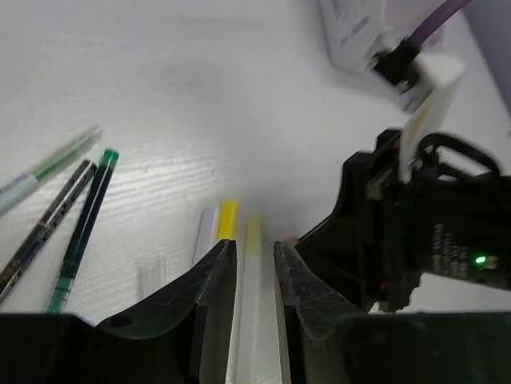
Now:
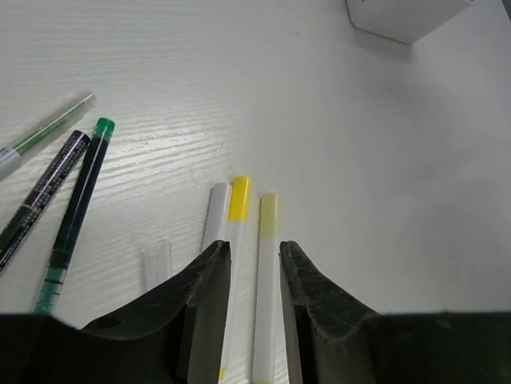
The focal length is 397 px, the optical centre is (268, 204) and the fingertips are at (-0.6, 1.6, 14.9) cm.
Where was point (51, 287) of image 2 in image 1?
[60, 294]
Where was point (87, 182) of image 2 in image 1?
[94, 204]
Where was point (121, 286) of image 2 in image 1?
[121, 295]
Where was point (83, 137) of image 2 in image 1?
[91, 165]
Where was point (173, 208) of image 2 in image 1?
[168, 227]
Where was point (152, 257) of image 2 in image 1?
[148, 271]
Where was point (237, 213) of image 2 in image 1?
[225, 233]
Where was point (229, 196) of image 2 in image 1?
[217, 217]
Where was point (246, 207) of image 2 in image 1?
[233, 228]
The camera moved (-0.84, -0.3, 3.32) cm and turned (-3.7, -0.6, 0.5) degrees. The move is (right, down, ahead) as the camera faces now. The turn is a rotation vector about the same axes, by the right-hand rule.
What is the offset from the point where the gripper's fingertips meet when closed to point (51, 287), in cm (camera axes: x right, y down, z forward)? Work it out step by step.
Match in image 1: (60, 294)
Lens distortion: small
Without the rotation = (60, 294) rotated by (3.7, 0.6, -0.5) degrees = (68, 269)
Parallax in y = 269 − 287 = -18 px
Pixels from centre = 269 − 204 = 65 px
Depth = (focal length × move down − pixels from centre × move ahead) / parallax = (397 × (-0.3) − 65 × 3.32) / (-18) = (-119.1 − 215.8) / (-18) = -334.9 / (-18) = 18.6 cm
Right of the camera = (x − centre x) × depth / focal length = (51 − 268) × 18.6 / 397 = -10.2 cm
Down from the camera = (y − centre y) × depth / focal length = (287 − 204) × 18.6 / 397 = 3.9 cm
Offset = (right, down, depth) − fingertips = (-10.2, 3.9, 18.6) − (-0.6, 1.6, 14.9) = (-9.6, 2.3, 3.7) cm
Between the fingers? no
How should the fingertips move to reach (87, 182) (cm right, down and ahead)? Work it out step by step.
Match in image 1: (94, 204)
Lens distortion: small
Without the rotation = (94, 204) rotated by (3.7, 0.6, -0.5) degrees = (98, 180)
Parallax in x = 98 − 87 = 11 px
Pixels from centre = 98 − 268 = -170 px
Depth = (focal length × move right − pixels from centre × move ahead) / parallax = (397 × (-0.84) − (-170) × 3.32) / 11 = (-333.48 − (-564.4)) / 11 = 230.92 / 11 = 21.0 cm
Right of the camera = (x − centre x) × depth / focal length = (87 − 268) × 21.0 / 397 = -9.6 cm
Down from the camera = (y − centre y) × depth / focal length = (182 − 204) × 21.0 / 397 = -1.2 cm
Offset = (right, down, depth) − fingertips = (-9.6, -1.2, 21.0) − (-0.6, 1.6, 14.9) = (-9.0, -2.8, 6.1) cm
Between the fingers? no
